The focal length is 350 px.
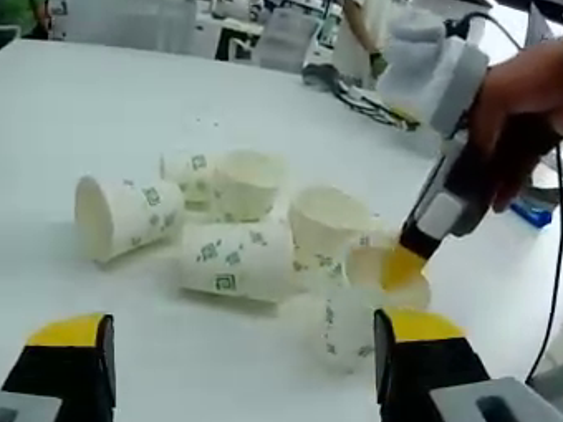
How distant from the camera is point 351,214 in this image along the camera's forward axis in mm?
335

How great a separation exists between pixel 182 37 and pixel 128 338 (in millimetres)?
1055

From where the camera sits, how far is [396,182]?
632mm

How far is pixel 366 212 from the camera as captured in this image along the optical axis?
0.340 metres

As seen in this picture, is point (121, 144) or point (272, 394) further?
point (121, 144)

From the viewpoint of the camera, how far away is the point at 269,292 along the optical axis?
27.3 cm

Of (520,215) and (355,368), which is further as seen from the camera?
(520,215)

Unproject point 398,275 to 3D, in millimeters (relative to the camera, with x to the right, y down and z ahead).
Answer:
(88, 51, 253)

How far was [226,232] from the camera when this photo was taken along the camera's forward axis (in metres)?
0.280

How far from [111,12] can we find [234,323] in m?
1.037

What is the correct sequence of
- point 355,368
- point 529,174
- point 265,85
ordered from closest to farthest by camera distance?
point 529,174, point 355,368, point 265,85

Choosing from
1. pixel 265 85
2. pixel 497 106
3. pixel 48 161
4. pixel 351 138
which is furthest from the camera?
pixel 265 85

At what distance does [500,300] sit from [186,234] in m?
0.407

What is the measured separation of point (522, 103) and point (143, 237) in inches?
11.90

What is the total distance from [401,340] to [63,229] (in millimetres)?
308

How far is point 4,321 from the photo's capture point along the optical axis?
18.7 cm

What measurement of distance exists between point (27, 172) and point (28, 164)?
0.021 meters

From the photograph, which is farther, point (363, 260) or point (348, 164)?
point (348, 164)

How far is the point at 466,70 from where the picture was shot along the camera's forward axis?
0.189 m

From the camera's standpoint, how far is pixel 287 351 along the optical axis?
26.5cm

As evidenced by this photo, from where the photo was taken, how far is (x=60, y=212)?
0.302 meters

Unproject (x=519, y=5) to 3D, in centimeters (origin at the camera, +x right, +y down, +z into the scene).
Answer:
(356.5, -270.1, 353.9)

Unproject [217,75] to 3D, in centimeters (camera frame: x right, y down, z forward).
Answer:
(-17.8, -38.3, 93.0)
